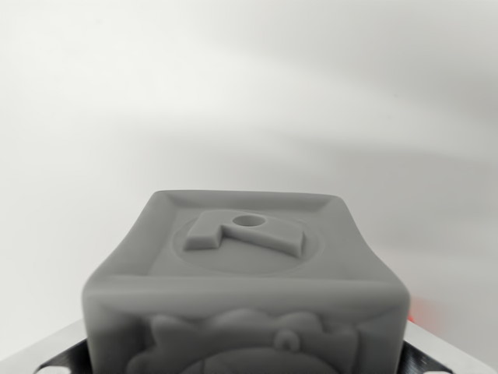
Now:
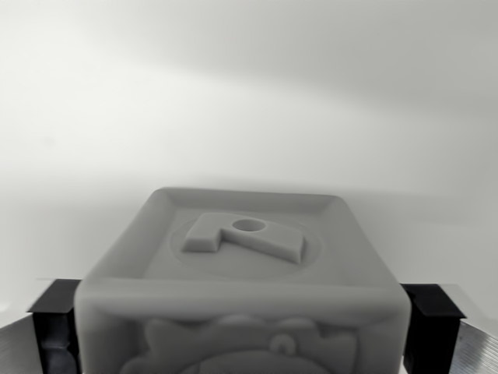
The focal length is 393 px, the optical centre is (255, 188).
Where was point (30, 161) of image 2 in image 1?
[88, 35]
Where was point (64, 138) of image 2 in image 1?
[108, 23]
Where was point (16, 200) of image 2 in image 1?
[78, 58]
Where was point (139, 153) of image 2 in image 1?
[149, 35]
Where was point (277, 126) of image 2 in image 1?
[226, 25]
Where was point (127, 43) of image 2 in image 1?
out of view
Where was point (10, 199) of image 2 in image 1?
[74, 57]
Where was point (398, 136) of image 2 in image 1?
[291, 37]
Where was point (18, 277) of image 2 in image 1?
[73, 107]
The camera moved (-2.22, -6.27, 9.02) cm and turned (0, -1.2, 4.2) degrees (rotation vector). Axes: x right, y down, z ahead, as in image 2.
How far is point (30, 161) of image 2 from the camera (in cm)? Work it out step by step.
Same point in image 1: (88, 35)
Lens distortion: small
With the camera's turn undone = (88, 35) rotated by (0, 1.2, -4.2) degrees = (87, 49)
Parallax in y = 49 - 161 = -112 px
Pixels from centre = 49 - 188 = -139 px
Depth = (focal length × move down - pixels from centre × move ahead) / parallax = (393 × (-6.27) - (-139) × 9.02) / (-112) = (-2464.11 - (-1253.78)) / (-112) = -1210.33 / (-112) = 10.8 cm
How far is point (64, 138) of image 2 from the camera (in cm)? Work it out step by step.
Same point in image 1: (108, 23)
Lens distortion: small
With the camera's turn undone = (108, 23) rotated by (0, 1.2, -4.2) degrees = (106, 35)
Parallax in y = 35 - 138 = -103 px
Pixels from centre = 35 - 188 = -153 px
Depth = (focal length × move down - pixels from centre × move ahead) / parallax = (393 × (-6.27) - (-153) × 9.02) / (-103) = (-2464.11 - (-1380.06)) / (-103) = -1084.05 / (-103) = 10.5 cm
